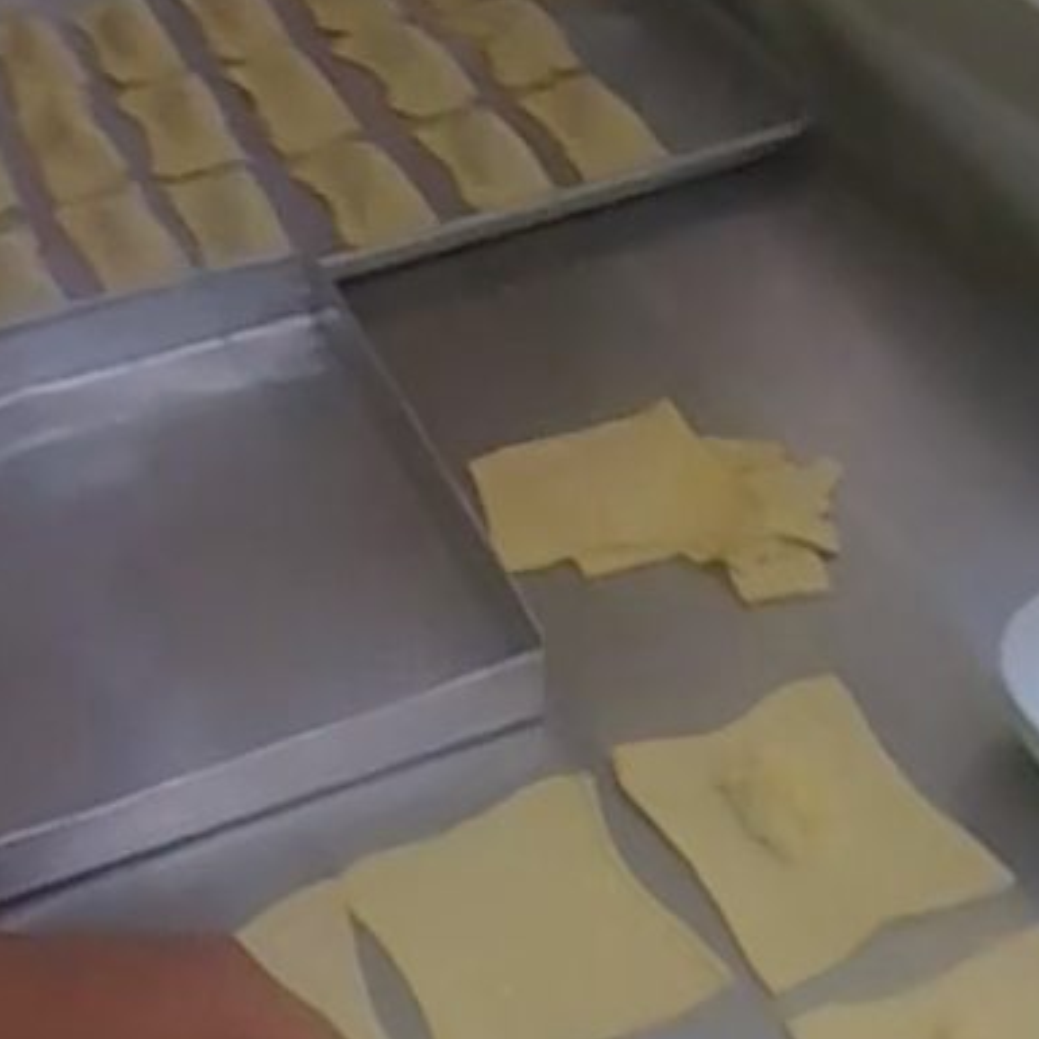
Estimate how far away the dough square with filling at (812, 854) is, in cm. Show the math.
Endpoints: (628, 743), (803, 983)
Actual size ≈ 11.4 cm
Size in pixels = √((803 − 628)² + (983 − 743)²) = 297 px
Focal length ≈ 1590 px
Distance from the camera = focal length × actual size ÷ size in pixels = 1590 × 11.4 ÷ 297 = 61.0 cm
